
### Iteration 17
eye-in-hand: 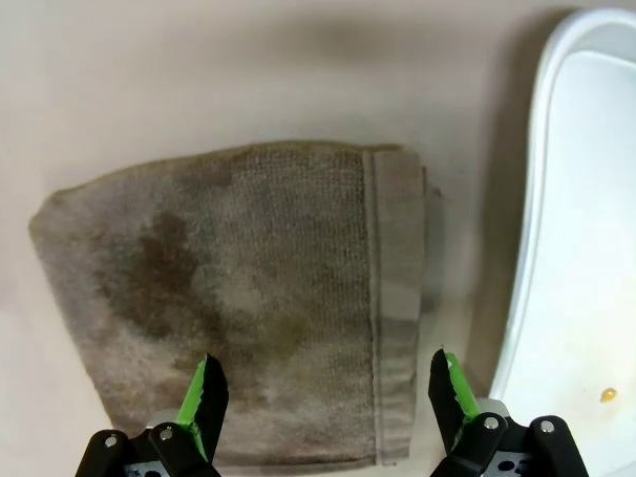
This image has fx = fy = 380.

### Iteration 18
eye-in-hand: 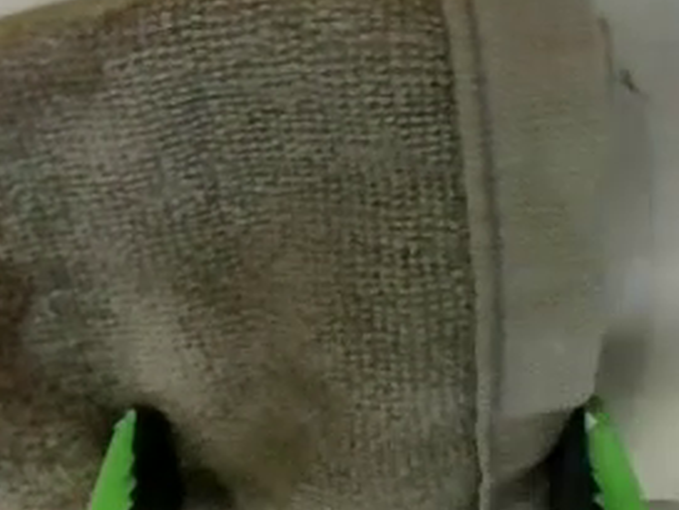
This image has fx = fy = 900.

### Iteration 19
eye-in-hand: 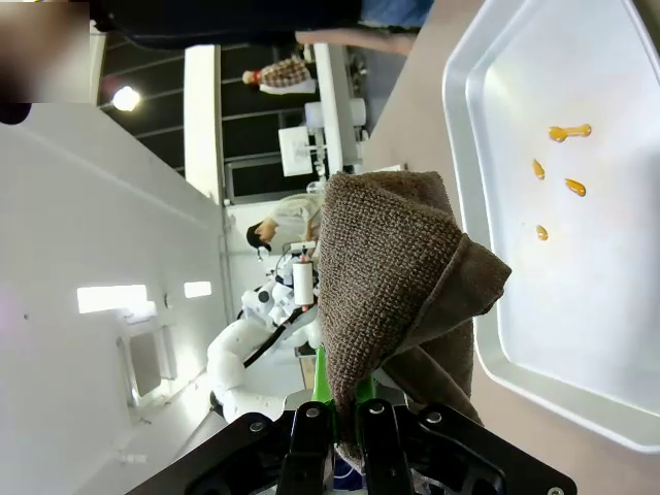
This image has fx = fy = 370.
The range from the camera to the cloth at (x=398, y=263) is 10.6 centimeters.
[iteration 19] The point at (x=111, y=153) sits 271.6 centimeters from the camera.
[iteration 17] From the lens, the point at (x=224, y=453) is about 18.3 centimeters away.
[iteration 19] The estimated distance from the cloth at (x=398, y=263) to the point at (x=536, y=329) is 28.4 centimeters.
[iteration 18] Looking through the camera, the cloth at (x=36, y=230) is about 13.0 centimeters away.
